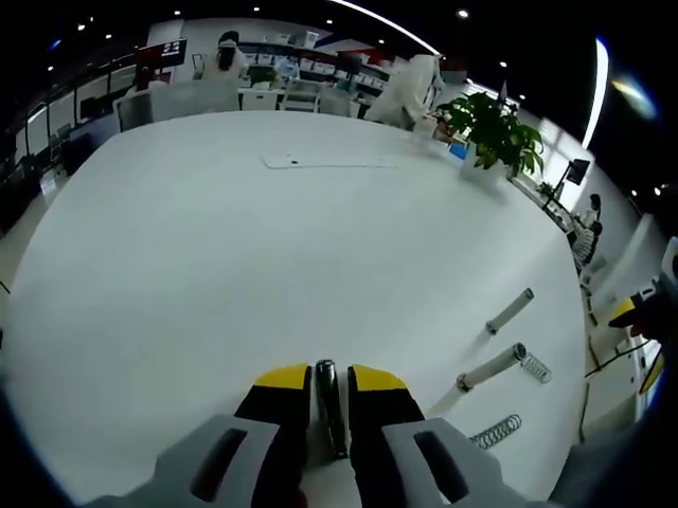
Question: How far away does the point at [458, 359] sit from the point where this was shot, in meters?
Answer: Roughly 0.149 m.

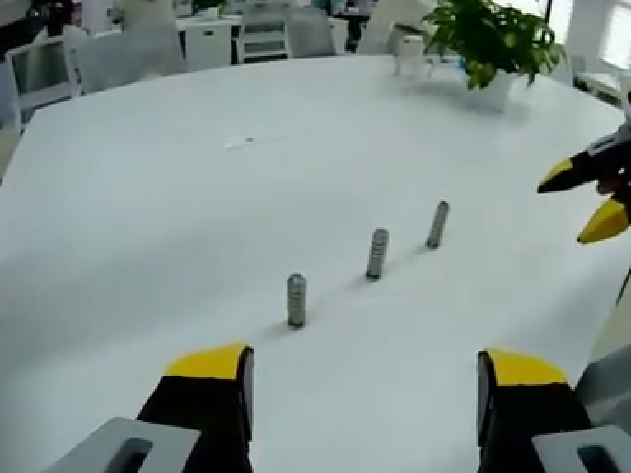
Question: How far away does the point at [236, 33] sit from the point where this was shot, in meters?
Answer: Roughly 2.639 m.

